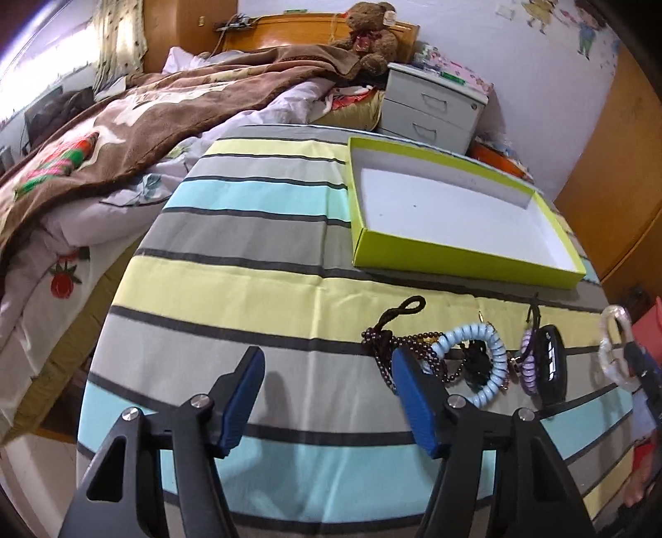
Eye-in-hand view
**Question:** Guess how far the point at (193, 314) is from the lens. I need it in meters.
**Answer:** 0.141

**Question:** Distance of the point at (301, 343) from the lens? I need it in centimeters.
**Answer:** 14.0

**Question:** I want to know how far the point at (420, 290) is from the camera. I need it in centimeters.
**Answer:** 17.0

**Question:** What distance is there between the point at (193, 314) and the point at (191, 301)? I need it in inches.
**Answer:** 0.4

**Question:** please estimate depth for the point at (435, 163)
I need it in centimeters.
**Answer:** 24.9

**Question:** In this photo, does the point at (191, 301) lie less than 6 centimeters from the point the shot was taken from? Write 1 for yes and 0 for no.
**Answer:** 0

